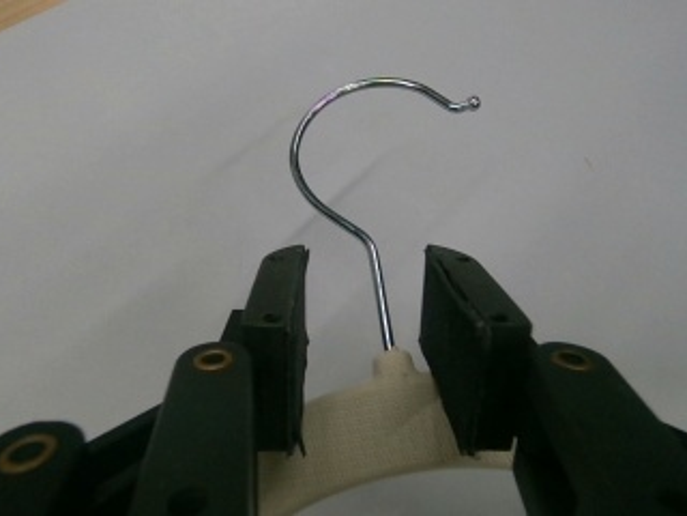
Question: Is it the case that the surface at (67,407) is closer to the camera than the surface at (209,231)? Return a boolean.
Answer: true

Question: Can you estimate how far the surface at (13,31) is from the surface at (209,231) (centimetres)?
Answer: roughly 13.6 cm

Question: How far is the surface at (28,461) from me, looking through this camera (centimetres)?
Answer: roughly 5.4 cm

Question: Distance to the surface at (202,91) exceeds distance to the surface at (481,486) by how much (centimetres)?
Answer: roughly 5.9 cm

